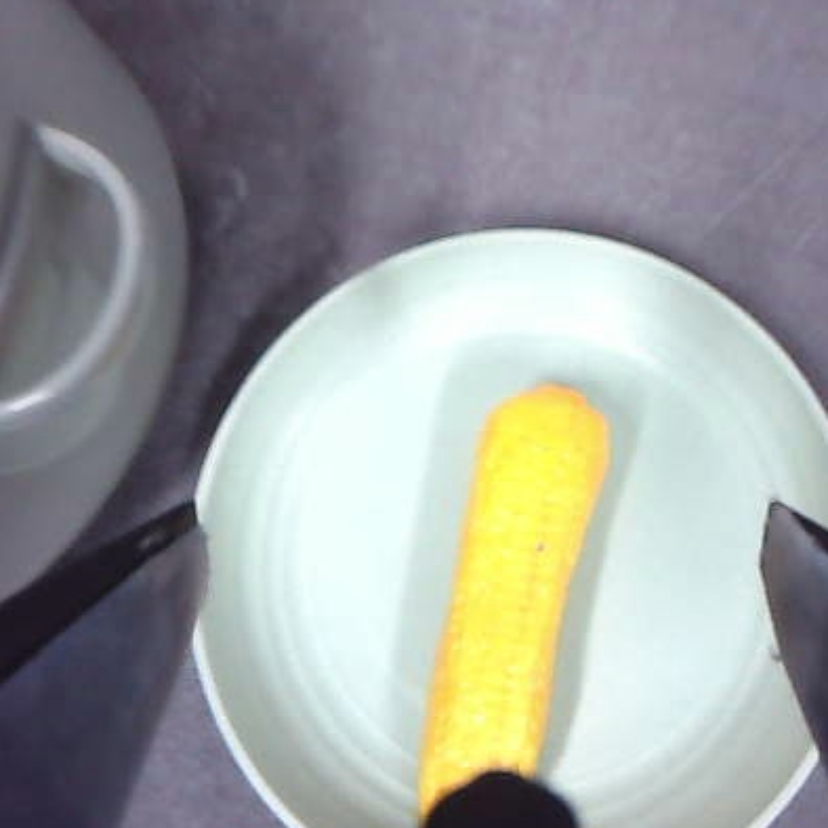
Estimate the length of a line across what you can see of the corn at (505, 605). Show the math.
True span ≈ 3.4 cm
Opposite edges: (449, 594), (565, 617)
Span in the image = √((565 - 449)² + (617 - 594)²) = 118 px
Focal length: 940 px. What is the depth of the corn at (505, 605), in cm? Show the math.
Depth = focal length × true span / span in the image = 940 × 3.4 / 118 = 27.1 cm
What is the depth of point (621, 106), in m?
0.348
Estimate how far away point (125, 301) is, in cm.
20.9
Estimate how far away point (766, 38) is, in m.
0.350
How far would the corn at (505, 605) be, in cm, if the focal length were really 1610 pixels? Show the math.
Depth = focal length × true span / span in the image = 1610 × 3.4 / 118 = 46.4 cm
